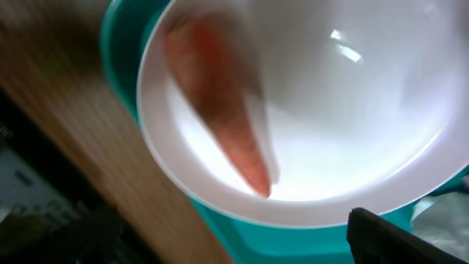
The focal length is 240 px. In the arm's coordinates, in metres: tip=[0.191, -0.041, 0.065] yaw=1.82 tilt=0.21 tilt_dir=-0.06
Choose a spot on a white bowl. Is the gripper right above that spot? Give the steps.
White bowl: pixel (360, 114)
Going straight down, the gripper lands at: (240, 135)
Gap right in the picture ≈ 0.072 m
Gap up in the picture ≈ 0.006 m
Picture right, in the arm's axes = (cos(yaw), sin(yaw)) = (cos(1.82), sin(1.82)) = (-0.247, 0.969)
Picture up, in the arm's axes = (-sin(yaw), cos(yaw)) = (-0.969, -0.247)
Move = gap right · picture right + gap up · picture up = 0.072 · (-0.247, 0.969) + 0.006 · (-0.969, -0.247) = (-0.024, 0.068) m
New position = tip + move = (0.191, -0.041) + (-0.024, 0.068) = (0.167, 0.027) m
Length of the move = √((-0.024)² + 0.068²) = 0.072 m
Lined up (within 0.02 m)? 0.072 ≥ 0.02, so no
